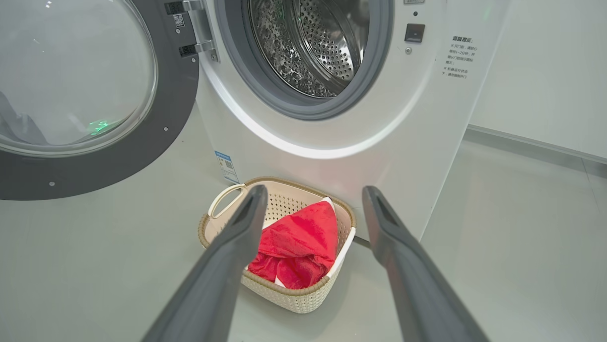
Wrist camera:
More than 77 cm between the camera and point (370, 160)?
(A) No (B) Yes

(A) No

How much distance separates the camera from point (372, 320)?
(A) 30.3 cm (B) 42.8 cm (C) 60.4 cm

(B) 42.8 cm

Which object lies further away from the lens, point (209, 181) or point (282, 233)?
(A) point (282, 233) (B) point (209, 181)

(B) point (209, 181)

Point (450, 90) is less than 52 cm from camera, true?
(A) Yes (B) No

(A) Yes

